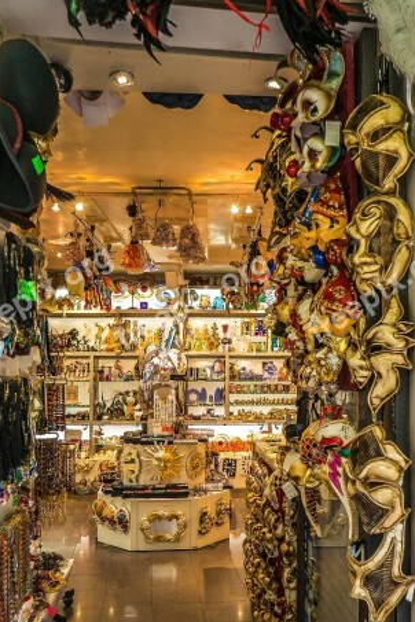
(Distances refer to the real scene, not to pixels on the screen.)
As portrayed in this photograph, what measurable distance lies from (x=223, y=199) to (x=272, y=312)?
95.3 inches

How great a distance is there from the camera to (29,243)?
210 centimetres

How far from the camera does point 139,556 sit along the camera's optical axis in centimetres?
506

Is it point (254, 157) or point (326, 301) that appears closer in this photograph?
point (326, 301)

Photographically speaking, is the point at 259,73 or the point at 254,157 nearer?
the point at 259,73

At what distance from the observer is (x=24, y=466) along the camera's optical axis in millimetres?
1722

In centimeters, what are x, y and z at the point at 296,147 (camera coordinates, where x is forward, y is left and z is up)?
(180, -29, 53)

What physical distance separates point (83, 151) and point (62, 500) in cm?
227

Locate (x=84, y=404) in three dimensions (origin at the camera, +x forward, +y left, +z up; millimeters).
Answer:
(8317, 1852, -1416)

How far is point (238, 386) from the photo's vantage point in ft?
26.9

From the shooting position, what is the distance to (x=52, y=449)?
309 centimetres

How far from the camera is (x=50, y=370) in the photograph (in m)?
2.54

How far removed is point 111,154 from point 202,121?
80 centimetres

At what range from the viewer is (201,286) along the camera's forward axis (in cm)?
819

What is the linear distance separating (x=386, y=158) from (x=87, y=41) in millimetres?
1036

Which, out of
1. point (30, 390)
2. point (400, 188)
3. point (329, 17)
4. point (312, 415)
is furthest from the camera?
point (312, 415)

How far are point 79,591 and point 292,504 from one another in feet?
8.27

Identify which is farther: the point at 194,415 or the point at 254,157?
the point at 194,415

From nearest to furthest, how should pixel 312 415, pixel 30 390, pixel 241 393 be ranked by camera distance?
pixel 30 390 → pixel 312 415 → pixel 241 393

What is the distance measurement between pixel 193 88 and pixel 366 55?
2.63 feet

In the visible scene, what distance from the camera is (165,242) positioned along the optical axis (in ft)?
14.4

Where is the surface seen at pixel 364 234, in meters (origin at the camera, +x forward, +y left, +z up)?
(1.42, -0.41, 0.20)

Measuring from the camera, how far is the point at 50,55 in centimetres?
203
